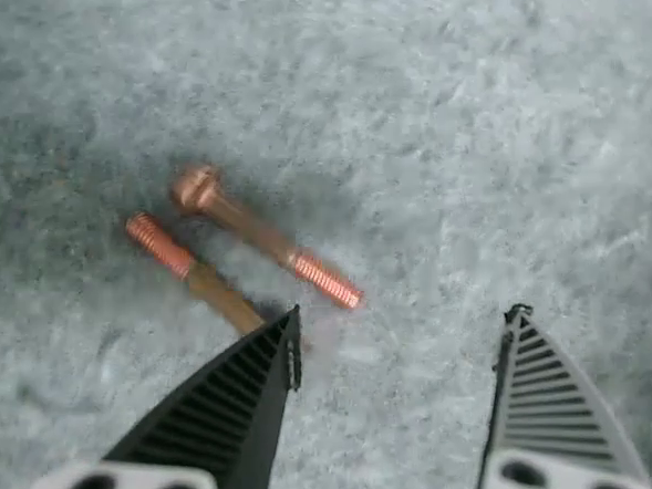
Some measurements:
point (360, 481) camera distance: 17.1 cm
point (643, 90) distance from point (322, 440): 19.8 cm
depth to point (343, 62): 19.4 cm
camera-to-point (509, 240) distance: 19.4 cm
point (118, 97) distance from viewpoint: 17.8 cm
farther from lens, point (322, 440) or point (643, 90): Point (643, 90)
